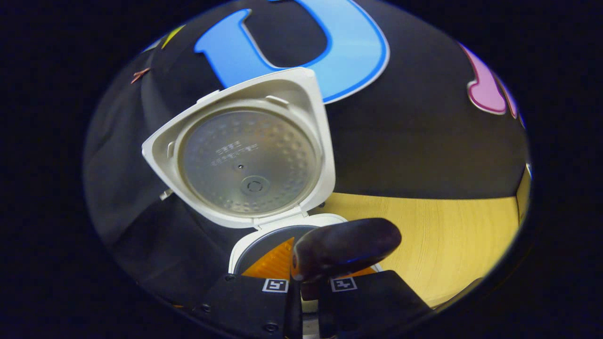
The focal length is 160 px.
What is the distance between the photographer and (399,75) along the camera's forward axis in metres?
0.121

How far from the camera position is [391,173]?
0.295 m

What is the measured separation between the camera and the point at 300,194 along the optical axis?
0.230m

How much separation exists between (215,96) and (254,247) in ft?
0.832

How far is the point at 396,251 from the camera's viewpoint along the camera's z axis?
268mm

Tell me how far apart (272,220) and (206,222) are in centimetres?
47.2

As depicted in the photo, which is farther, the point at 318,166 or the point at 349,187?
the point at 349,187

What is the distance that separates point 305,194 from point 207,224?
0.547 metres

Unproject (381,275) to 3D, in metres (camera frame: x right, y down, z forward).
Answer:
(0.046, 0.067, 0.060)

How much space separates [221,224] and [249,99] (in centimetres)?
24.0

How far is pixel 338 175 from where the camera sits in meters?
0.359

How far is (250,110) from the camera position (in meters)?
0.138

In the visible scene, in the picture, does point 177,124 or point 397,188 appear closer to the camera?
point 177,124

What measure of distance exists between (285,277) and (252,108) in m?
0.167

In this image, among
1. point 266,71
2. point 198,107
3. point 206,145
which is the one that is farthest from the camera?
point 266,71

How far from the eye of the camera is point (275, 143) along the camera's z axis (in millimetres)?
170

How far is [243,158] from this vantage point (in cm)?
17.4

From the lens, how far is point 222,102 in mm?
123

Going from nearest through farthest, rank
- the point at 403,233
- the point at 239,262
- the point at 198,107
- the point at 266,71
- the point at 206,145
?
the point at 198,107, the point at 206,145, the point at 266,71, the point at 239,262, the point at 403,233

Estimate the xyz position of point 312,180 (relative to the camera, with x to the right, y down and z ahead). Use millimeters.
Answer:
(15, 10, 216)

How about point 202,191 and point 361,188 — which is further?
point 361,188

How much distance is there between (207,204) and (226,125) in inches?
5.82

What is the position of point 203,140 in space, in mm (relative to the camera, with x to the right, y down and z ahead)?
(-113, -44, 144)
